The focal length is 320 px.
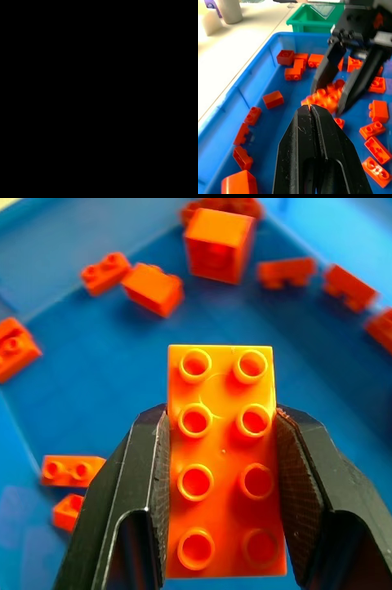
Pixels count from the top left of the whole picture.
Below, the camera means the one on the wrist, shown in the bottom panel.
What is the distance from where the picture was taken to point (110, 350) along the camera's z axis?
190mm

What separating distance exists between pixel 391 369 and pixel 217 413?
0.120 metres

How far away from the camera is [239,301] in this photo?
0.191 metres

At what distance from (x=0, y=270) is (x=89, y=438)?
0.102 metres

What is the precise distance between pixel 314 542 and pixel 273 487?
0.96 inches

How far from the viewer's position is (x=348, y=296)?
0.178 meters

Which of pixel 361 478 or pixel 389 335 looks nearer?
pixel 361 478

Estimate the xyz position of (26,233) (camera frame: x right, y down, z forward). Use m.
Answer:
(-0.088, -0.084, 0.166)

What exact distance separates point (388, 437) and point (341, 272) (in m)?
0.090

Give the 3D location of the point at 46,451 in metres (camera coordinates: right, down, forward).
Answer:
(-0.080, 0.031, 0.172)

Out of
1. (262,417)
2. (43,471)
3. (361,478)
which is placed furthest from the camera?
(43,471)

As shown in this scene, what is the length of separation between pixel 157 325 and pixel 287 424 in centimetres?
13.0

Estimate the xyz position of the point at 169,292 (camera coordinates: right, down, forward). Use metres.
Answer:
(-0.015, -0.058, 0.184)

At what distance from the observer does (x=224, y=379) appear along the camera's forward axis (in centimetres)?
9.5

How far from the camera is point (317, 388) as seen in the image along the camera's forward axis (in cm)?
16.5

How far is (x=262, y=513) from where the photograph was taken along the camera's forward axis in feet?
0.275

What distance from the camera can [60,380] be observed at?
0.187 m

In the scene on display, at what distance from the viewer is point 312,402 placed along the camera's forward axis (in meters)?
0.163

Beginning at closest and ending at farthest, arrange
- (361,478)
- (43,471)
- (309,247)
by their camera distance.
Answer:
1. (361,478)
2. (43,471)
3. (309,247)

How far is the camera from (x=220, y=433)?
0.090 meters

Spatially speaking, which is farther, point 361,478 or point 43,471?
point 43,471

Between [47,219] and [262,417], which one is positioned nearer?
[262,417]

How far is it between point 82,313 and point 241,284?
3.95 inches
